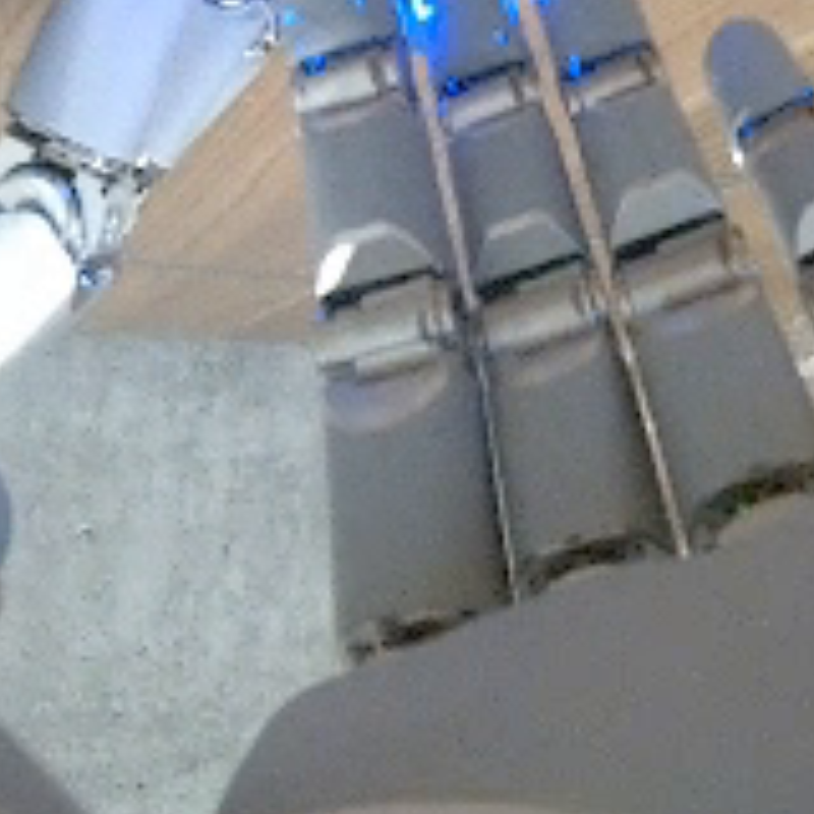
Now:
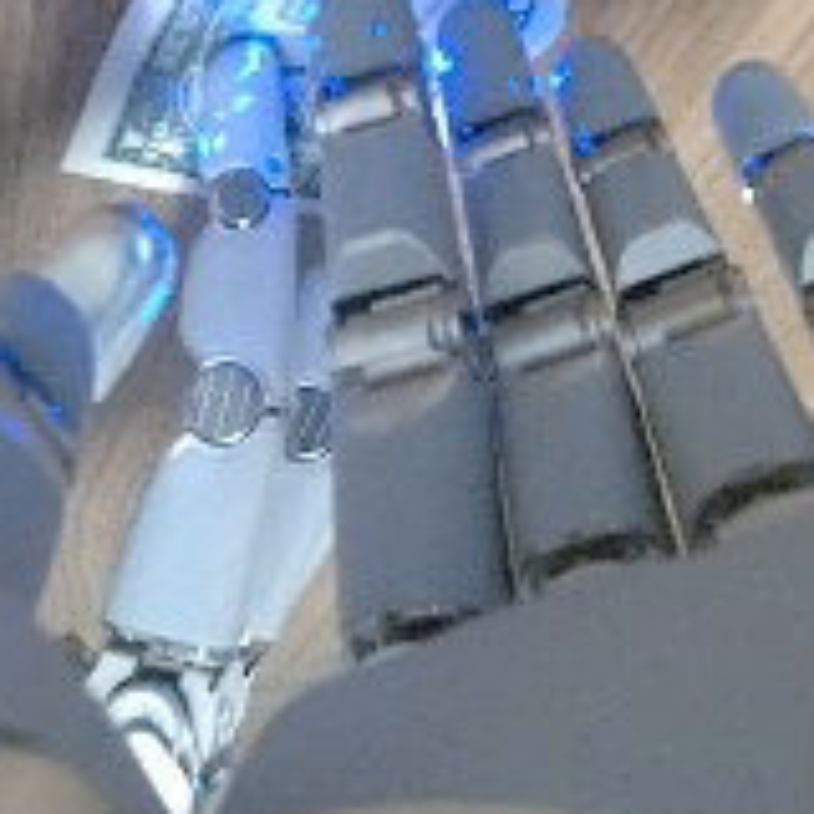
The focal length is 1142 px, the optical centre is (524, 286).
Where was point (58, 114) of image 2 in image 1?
out of view
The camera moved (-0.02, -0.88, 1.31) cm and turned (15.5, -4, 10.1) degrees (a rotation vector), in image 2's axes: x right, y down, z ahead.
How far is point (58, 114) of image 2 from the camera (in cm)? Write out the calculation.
Same point in image 1: out of view, so can't triangulate
Estimated depth: about 23.2 cm
